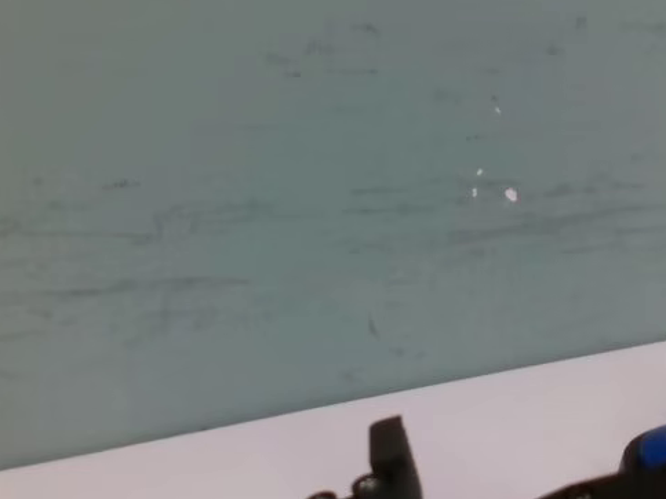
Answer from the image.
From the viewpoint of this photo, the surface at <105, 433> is 20.8 in away.
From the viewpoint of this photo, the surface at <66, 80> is 19.0 in away.
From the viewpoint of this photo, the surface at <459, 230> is 21.7 in away.
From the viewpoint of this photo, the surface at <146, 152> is 19.7 in away.
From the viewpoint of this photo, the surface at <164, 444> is 20.6 in away.
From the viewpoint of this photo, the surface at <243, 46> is 19.7 in away.
